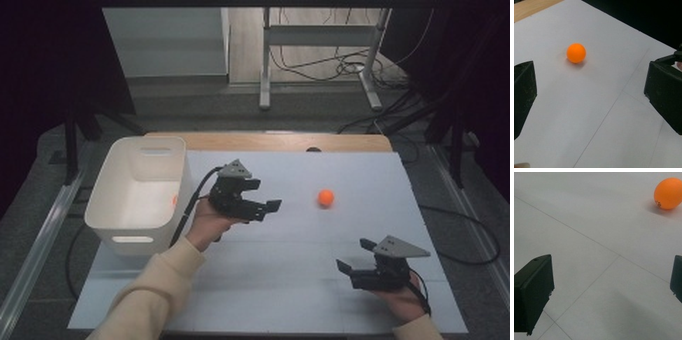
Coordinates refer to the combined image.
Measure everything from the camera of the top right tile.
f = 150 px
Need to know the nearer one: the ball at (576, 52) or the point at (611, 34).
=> ball at (576, 52)
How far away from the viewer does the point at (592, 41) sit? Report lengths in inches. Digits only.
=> 15.2
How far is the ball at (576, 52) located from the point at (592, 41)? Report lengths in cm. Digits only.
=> 10.6
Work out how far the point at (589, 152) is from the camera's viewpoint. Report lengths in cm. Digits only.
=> 22.1
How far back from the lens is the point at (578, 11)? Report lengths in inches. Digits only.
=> 18.1
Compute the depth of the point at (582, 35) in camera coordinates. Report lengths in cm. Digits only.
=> 39.0
